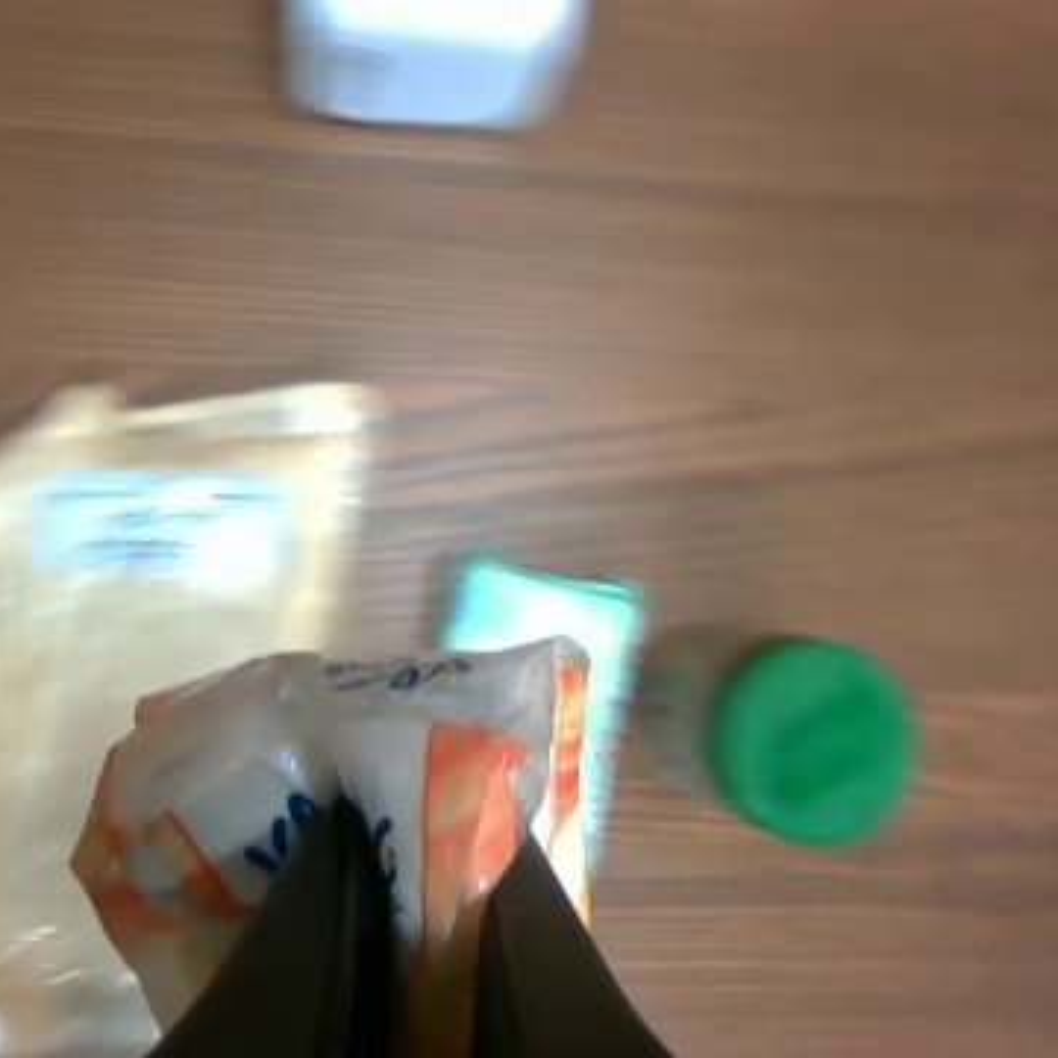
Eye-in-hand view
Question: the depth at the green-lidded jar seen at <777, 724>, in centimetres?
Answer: Close to 30.0 cm.

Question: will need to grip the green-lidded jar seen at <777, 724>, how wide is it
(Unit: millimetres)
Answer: 61 mm

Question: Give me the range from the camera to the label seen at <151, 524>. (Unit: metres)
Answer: Roughly 0.318 m.

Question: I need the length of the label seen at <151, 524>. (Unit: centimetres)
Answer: It's about 8.2 cm long.

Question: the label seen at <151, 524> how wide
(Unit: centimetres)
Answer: roughly 3.5 cm

